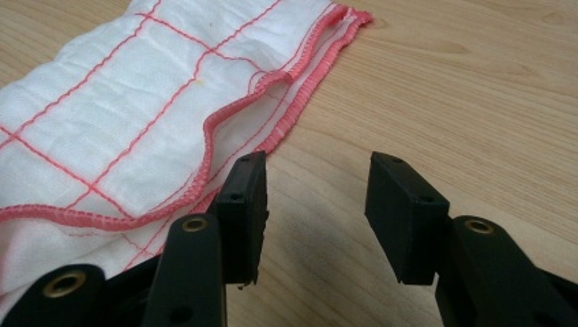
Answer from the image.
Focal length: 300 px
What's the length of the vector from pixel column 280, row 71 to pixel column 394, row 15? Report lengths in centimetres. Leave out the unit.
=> 9.7
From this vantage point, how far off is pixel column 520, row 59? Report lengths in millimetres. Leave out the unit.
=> 170
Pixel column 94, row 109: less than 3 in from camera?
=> no
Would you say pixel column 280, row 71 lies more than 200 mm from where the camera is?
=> no
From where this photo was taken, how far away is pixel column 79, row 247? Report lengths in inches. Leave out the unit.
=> 4.6
